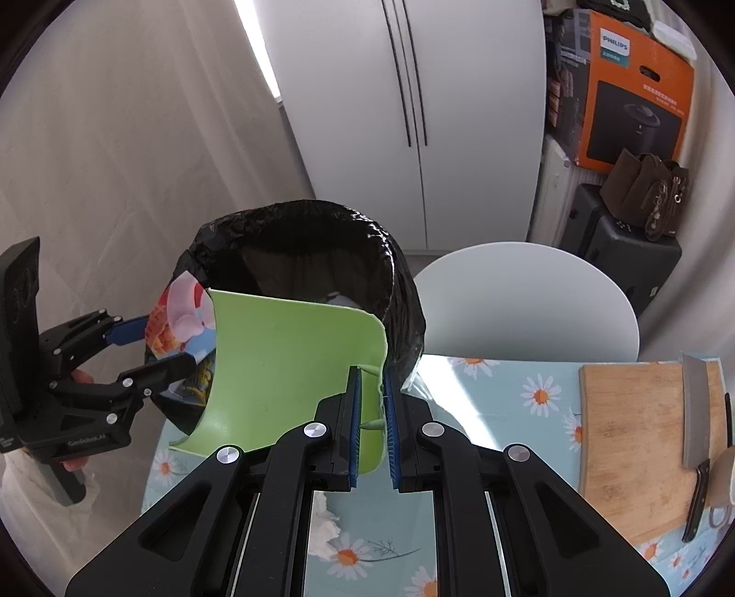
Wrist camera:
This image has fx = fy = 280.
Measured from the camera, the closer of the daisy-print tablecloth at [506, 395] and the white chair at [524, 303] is the daisy-print tablecloth.
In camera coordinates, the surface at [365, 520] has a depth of 23.9cm.
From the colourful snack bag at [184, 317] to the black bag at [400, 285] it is 16.6cm.
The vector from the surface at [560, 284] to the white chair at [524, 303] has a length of 5.9cm.
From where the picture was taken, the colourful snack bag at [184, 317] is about 18.7cm away.
